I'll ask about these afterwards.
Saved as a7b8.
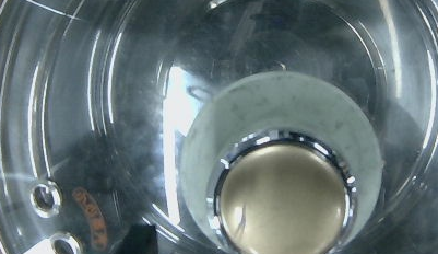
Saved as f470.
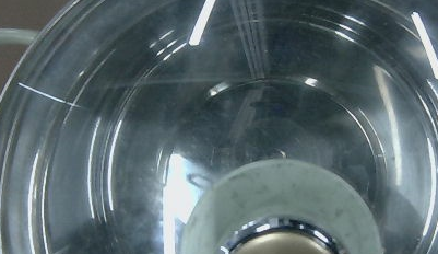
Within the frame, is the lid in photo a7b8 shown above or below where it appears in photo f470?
above
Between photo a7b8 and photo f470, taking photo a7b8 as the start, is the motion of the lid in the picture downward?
yes
